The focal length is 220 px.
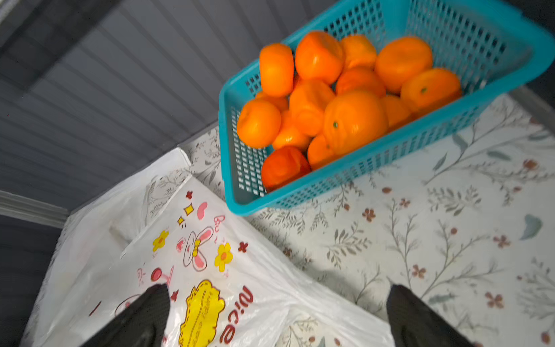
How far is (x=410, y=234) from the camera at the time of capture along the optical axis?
264 millimetres

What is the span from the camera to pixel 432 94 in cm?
26.4

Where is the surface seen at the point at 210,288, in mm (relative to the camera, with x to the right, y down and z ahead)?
(-99, 157, 333)

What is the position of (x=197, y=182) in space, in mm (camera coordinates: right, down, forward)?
(-164, 17, 463)

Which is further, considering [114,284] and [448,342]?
[114,284]

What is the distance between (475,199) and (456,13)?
202 mm

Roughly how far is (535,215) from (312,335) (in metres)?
0.261

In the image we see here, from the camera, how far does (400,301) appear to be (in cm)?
8.7

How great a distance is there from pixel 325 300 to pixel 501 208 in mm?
208

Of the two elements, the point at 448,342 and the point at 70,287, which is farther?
the point at 70,287

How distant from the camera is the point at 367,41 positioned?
345mm

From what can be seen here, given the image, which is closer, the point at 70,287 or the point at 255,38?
the point at 255,38

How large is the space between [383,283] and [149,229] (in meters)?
0.438

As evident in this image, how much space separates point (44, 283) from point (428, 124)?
0.975 m

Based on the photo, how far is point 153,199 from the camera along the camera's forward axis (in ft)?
1.812

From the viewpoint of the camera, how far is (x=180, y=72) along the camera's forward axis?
48.3 cm

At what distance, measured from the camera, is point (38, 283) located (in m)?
0.708

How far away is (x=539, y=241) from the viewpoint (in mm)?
210

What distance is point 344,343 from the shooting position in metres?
0.256

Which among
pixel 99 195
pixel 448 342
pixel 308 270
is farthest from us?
pixel 99 195

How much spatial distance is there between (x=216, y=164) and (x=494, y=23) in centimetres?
46.1

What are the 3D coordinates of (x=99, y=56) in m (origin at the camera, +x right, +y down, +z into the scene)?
(-0.345, -0.212, 0.436)

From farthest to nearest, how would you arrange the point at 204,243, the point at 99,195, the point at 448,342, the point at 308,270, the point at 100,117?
the point at 99,195 > the point at 100,117 > the point at 204,243 > the point at 308,270 > the point at 448,342
